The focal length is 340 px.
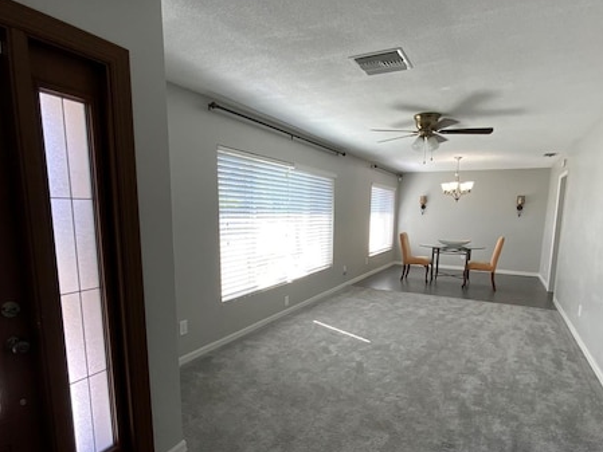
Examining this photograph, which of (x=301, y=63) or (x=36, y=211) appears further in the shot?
(x=301, y=63)

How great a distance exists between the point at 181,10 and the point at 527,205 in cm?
753

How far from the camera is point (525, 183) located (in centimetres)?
697

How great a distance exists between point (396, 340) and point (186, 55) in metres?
3.16

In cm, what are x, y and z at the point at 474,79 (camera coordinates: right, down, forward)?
(128, -106, 248)

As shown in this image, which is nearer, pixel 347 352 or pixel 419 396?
pixel 419 396

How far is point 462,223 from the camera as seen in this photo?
762 centimetres

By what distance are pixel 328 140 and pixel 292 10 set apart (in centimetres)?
305

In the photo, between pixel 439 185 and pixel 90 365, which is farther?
pixel 439 185

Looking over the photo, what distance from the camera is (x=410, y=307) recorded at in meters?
4.63

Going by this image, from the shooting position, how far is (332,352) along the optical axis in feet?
10.5

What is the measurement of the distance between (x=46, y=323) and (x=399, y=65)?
2368mm

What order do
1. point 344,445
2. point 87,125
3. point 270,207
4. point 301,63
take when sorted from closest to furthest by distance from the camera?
1. point 87,125
2. point 344,445
3. point 301,63
4. point 270,207

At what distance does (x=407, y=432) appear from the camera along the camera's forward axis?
201cm

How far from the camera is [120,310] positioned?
1.59 metres

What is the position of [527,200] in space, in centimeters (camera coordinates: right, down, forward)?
(487, -52, 697)

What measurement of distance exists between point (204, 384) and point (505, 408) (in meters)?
2.27

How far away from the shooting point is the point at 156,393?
1.74 metres

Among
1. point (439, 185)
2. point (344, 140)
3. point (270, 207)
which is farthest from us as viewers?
point (439, 185)

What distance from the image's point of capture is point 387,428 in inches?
80.8

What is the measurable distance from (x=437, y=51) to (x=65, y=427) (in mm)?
2692

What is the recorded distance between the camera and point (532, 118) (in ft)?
11.1

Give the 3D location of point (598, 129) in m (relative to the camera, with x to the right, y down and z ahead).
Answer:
(3.08, -0.98, 3.37)
